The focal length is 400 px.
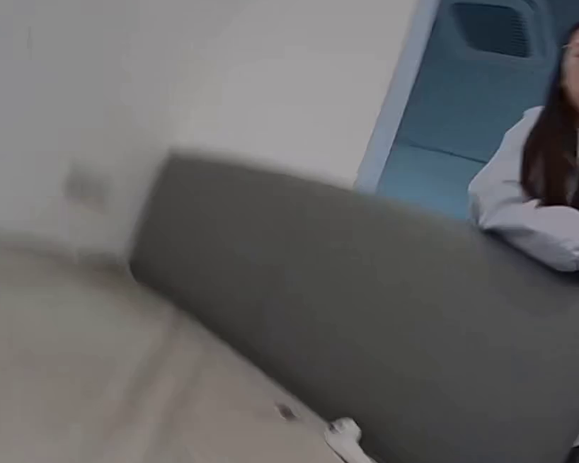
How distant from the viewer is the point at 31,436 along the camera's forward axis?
0.334 metres

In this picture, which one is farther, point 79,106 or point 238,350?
point 79,106

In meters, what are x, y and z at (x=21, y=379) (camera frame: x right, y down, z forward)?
(-0.359, 0.193, 0.433)

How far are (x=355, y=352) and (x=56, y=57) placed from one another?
1284 millimetres

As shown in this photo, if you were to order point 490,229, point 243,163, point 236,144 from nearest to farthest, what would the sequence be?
point 490,229 → point 243,163 → point 236,144

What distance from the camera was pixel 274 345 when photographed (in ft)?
3.092

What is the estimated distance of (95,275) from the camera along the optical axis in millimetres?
1281

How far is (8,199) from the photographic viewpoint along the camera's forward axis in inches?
44.66

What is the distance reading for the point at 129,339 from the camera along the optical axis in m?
0.818

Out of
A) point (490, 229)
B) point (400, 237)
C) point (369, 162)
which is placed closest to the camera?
point (490, 229)

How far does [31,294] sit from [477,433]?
996 millimetres

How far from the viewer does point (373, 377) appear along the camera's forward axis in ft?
2.571

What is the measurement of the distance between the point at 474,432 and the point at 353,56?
3.342ft

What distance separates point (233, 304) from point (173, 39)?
3.582ft

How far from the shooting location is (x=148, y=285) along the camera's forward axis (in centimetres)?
130.3

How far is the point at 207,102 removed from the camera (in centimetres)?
153.0

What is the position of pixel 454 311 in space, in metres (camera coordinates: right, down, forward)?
(0.321, 0.131, 0.744)

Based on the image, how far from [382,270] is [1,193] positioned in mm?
1181

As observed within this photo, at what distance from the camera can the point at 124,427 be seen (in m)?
0.460

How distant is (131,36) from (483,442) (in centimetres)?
158.6

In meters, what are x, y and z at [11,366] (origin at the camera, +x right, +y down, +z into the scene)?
(-0.390, 0.182, 0.451)

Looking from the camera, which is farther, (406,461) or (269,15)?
(269,15)

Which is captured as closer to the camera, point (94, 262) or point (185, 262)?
point (185, 262)
